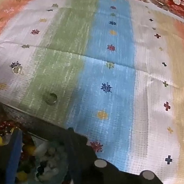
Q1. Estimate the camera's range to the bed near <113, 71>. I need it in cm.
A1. Roughly 34.3 centimetres from the viewpoint.

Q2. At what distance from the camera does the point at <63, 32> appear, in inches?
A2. Estimated at 15.2 inches.

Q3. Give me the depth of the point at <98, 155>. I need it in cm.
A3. Depth: 24.0 centimetres.

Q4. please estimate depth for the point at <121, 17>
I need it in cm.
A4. 48.2 centimetres, roughly.

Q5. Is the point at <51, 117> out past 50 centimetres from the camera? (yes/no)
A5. no

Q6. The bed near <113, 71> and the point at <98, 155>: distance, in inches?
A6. I'd say 7.0 inches.

